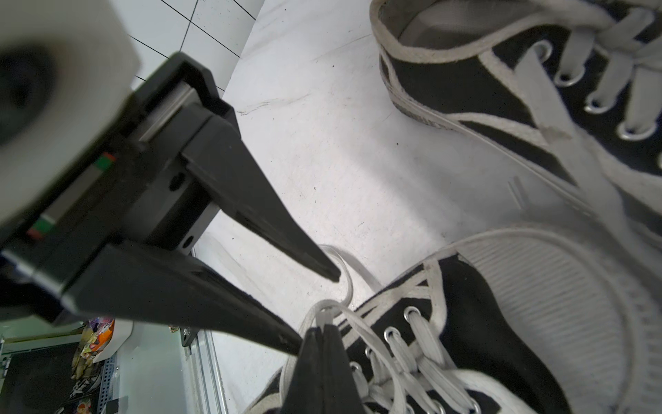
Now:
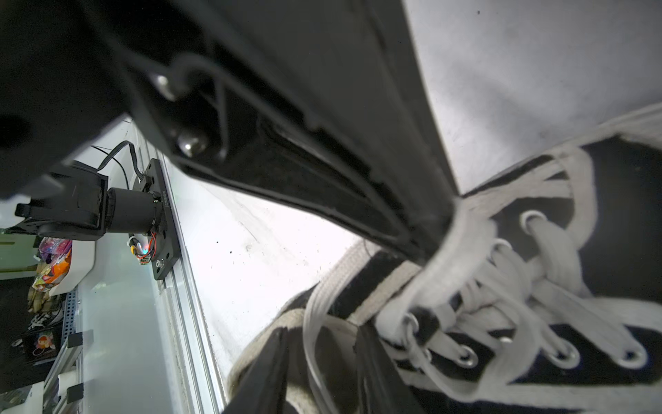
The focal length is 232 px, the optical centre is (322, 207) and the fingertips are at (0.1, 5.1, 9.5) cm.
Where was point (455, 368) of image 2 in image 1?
out of view
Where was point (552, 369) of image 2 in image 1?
out of view
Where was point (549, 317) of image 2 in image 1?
[426, 385]
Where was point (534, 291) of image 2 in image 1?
[418, 365]
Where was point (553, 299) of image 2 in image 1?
[427, 372]
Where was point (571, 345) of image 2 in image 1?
[440, 405]
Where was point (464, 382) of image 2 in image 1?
out of view
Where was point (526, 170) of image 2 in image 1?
[409, 277]
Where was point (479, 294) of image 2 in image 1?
[384, 369]
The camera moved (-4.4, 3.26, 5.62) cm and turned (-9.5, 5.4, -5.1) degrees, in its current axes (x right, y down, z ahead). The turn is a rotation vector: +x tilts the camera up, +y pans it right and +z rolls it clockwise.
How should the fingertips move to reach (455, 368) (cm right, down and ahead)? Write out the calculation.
Same point in image 1: out of view, so can't triangulate
Estimated depth ~ 8.6 cm
Right of the camera ~ 5.0 cm
Down from the camera ~ 5.6 cm
From the fingertips = (right, down, depth) - fingertips = (5.0, 5.6, 8.6) - (0.1, 5.1, 9.5) = (4.9, 0.5, -0.9) cm
Between the fingers? maybe
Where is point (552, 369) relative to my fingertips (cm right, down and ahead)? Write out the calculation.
Same point in image 1: out of view, so can't triangulate
Estimated depth ~ 7.8 cm
Right of the camera ~ 7.8 cm
Down from the camera ~ 5.1 cm
From the fingertips = (right, down, depth) - fingertips = (7.8, 5.1, 7.8) - (0.1, 5.1, 9.5) = (7.7, 0.0, -1.7) cm
Between the fingers? no
